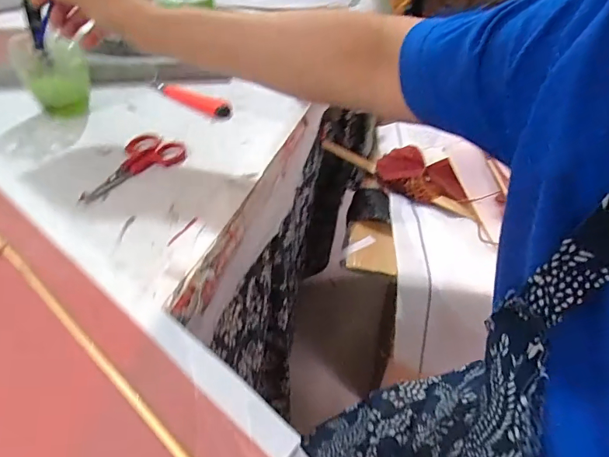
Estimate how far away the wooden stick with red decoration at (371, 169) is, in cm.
81.9
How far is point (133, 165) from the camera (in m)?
0.440
